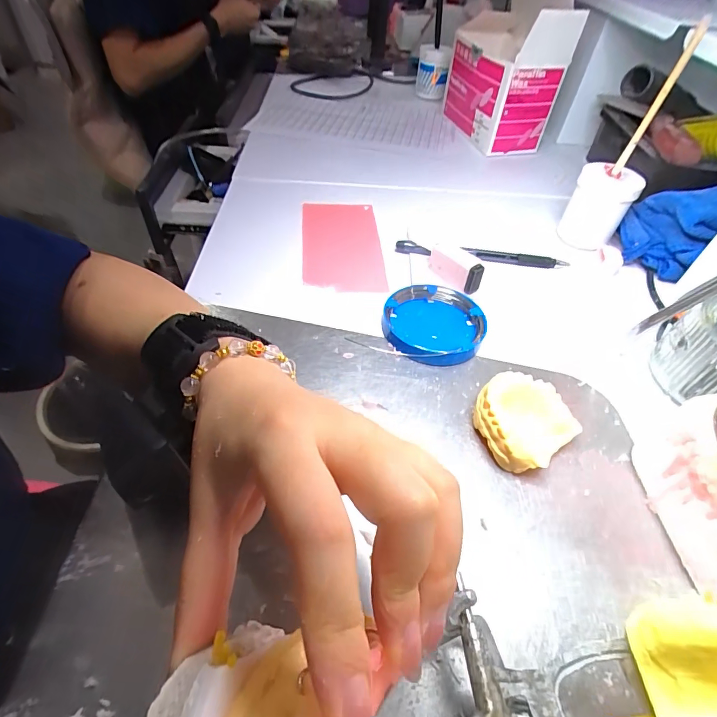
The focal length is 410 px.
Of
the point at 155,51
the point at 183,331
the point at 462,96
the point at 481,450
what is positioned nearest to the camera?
the point at 183,331

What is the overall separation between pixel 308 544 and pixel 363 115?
0.720 m

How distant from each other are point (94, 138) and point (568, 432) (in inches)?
49.54

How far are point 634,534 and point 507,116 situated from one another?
0.509m

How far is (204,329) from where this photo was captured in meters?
0.203

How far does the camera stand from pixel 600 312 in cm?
40.8

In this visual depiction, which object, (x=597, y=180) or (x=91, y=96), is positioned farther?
(x=91, y=96)

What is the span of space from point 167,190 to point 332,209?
1.376 ft

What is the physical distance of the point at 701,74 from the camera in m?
0.488

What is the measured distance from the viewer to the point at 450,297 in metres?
0.338

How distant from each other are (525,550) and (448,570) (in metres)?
0.124

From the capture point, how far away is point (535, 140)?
56.9 centimetres

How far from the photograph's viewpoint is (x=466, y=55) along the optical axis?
57.8 cm

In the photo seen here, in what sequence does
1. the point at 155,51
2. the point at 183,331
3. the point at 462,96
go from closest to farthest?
the point at 183,331 → the point at 462,96 → the point at 155,51

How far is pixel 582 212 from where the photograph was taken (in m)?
0.410

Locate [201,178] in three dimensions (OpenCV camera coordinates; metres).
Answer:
(-0.298, -0.342, 0.775)

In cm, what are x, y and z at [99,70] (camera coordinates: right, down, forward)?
(-58.5, -64.9, 92.0)

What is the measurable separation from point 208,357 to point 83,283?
0.139 m

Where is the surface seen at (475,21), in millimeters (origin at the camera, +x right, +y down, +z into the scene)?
(164, -471, 571)

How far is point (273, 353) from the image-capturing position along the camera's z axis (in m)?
0.206

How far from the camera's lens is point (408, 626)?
4.28 inches

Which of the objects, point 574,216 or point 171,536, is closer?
point 171,536

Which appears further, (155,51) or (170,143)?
(155,51)
